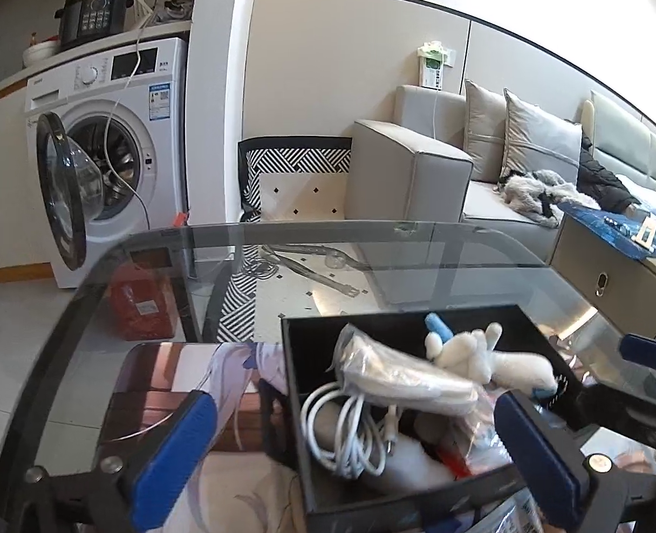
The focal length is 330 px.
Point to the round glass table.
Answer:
[306,239]

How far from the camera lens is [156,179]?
92.4 centimetres

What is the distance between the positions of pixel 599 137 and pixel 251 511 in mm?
2324

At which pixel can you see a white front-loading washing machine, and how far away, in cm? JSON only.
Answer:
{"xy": [111, 154], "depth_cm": 86.5}

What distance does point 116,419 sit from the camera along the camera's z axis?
19.4cm

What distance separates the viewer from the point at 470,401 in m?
0.15

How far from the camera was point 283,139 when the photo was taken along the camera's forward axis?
1454 millimetres

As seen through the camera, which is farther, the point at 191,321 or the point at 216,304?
the point at 216,304

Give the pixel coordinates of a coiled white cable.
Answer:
[342, 429]

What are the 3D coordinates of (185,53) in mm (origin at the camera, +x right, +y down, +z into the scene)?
(-444, -655, 791)

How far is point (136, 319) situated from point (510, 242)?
1.915 ft

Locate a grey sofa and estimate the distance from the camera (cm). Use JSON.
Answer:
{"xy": [414, 176], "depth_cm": 84.6}

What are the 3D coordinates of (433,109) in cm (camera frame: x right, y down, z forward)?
(46.3, -73.1, 134.2)

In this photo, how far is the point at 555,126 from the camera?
1.11 m

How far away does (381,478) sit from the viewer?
0.14m

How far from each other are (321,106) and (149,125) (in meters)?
0.83

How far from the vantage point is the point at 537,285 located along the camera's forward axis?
1.347 ft

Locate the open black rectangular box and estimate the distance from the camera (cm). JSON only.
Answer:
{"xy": [414, 509], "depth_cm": 11.6}

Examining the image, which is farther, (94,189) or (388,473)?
(94,189)

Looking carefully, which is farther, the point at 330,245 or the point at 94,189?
the point at 94,189

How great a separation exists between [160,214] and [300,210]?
2.634ft

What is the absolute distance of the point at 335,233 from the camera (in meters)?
0.52
